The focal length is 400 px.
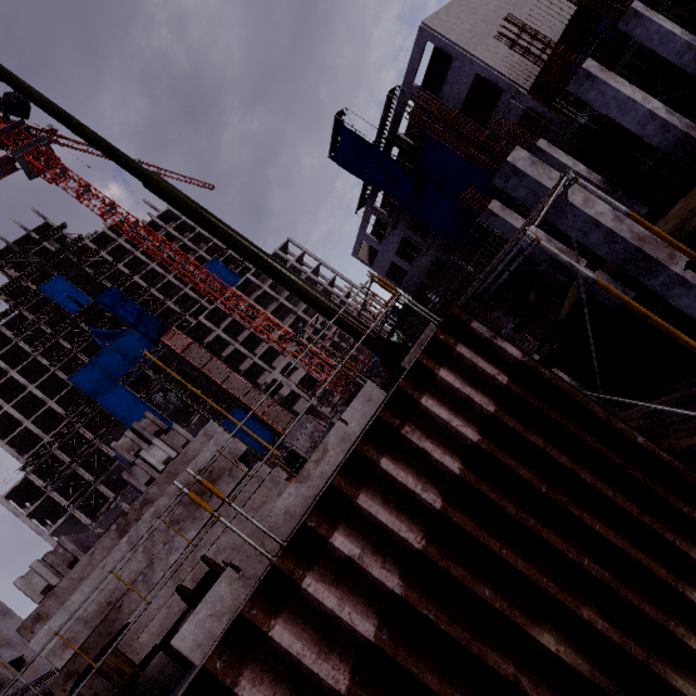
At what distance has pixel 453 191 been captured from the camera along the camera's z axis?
31.6 meters

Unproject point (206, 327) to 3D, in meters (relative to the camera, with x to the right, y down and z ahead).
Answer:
(-25.55, -3.51, 73.80)

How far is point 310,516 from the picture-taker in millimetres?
4368

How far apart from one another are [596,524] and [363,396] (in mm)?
3519

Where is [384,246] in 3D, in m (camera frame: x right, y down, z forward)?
(3.97, -10.86, 43.35)

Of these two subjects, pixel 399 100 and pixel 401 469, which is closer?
pixel 401 469

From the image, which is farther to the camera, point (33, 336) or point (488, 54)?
point (33, 336)

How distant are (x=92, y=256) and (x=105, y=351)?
20420 mm

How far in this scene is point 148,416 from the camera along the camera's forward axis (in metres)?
7.58

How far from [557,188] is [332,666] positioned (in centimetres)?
611

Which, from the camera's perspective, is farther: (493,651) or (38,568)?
(38,568)

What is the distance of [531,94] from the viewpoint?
25.5 m

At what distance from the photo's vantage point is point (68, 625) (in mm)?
6081

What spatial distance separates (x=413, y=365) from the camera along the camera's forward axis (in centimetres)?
547

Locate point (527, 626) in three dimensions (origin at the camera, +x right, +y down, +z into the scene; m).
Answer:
(1.98, 3.07, 4.27)

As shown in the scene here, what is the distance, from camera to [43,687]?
34.5 m

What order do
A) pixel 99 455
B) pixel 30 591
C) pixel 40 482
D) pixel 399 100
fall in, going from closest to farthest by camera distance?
pixel 30 591 < pixel 399 100 < pixel 40 482 < pixel 99 455

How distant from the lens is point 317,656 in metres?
3.85

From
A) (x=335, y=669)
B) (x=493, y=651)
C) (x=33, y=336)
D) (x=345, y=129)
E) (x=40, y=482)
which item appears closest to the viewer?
(x=335, y=669)

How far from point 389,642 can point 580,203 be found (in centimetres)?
834

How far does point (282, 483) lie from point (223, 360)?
63.7 metres

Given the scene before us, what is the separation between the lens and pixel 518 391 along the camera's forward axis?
551 centimetres

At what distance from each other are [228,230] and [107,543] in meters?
5.61
